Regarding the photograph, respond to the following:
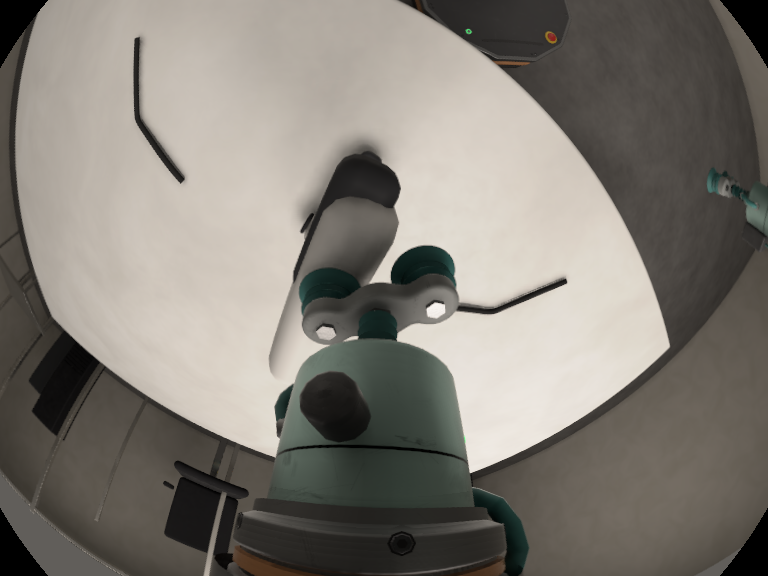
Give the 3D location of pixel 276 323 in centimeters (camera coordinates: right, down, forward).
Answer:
(-24.3, 8.0, 56.7)

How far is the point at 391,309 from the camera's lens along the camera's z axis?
0.361 ft

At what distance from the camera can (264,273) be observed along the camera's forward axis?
19.25 inches

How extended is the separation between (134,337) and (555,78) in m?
1.990

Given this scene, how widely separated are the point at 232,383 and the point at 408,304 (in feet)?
2.848

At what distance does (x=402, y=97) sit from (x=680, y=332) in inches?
150.13

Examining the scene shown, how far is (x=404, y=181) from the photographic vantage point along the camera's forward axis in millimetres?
385

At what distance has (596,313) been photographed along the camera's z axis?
535mm

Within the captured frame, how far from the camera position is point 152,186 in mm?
368

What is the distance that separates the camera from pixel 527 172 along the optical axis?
0.362 meters

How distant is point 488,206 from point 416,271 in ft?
1.156

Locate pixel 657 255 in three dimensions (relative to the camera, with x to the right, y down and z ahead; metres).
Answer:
(1.978, -0.235, 1.190)

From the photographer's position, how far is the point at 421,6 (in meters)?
0.495

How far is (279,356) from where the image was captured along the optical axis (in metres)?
0.167

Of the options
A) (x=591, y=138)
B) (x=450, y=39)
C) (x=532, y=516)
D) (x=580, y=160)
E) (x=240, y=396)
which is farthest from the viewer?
(x=532, y=516)

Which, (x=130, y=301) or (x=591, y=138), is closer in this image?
(x=130, y=301)

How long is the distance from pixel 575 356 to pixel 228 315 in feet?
3.126

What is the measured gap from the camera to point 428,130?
1.106 ft

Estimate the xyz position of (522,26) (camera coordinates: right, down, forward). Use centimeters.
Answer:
(45.0, -85.0, 47.8)

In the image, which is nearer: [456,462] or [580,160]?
[456,462]

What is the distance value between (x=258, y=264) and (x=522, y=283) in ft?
1.718

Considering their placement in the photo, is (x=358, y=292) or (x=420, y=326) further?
(x=420, y=326)

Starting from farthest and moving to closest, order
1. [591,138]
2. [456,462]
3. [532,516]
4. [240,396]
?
[532,516] → [591,138] → [240,396] → [456,462]
